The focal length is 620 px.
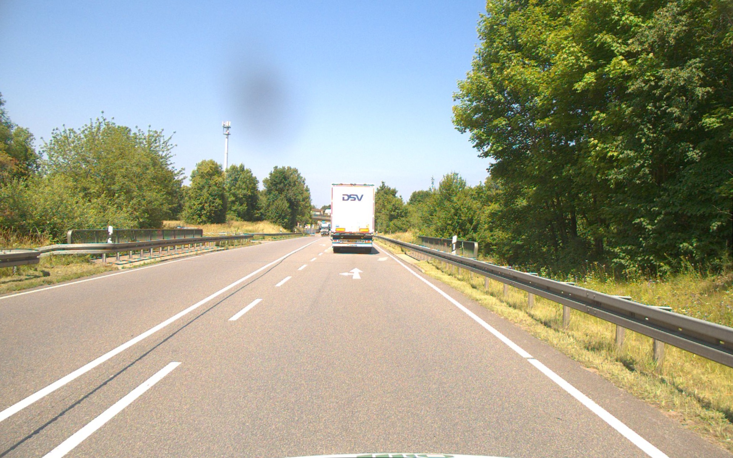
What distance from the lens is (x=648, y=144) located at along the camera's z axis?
48.4 ft

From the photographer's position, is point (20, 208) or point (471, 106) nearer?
point (20, 208)

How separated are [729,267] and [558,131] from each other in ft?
27.4

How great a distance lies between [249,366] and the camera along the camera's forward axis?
21.8 feet

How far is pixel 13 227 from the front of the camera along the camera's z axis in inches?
831

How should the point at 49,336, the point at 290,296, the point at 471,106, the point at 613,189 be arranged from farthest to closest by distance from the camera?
the point at 471,106, the point at 613,189, the point at 290,296, the point at 49,336

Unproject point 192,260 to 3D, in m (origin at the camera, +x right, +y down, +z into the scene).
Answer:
(-7.51, 1.41, 25.78)

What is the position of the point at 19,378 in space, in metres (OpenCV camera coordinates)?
(-3.48, 1.44, 6.08)

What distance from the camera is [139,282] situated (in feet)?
52.5

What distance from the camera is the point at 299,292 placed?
46.8ft

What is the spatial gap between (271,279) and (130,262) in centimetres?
762

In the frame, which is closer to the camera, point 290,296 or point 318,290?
point 290,296

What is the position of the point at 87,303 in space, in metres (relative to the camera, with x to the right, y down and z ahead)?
(-5.39, 1.41, 11.66)

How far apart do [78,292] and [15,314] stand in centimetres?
338

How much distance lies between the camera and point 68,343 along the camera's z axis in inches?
308

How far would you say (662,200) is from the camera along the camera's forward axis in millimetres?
14718

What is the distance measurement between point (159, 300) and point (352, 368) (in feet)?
22.3

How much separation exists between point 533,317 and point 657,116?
24.0 feet

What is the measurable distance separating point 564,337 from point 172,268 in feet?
52.0

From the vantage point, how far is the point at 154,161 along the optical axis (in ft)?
142

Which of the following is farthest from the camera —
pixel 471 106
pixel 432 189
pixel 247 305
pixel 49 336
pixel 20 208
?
pixel 432 189

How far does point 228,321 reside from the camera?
32.0ft

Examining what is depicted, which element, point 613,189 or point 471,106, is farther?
point 471,106
